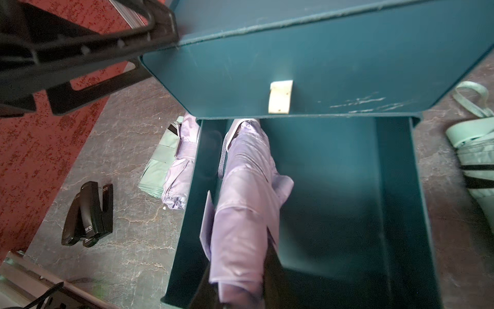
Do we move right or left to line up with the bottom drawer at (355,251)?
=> Right
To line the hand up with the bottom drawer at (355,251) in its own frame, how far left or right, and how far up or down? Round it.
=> Right: 10 cm and down: 6 cm
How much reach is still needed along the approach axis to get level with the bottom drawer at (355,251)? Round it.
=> 4 cm
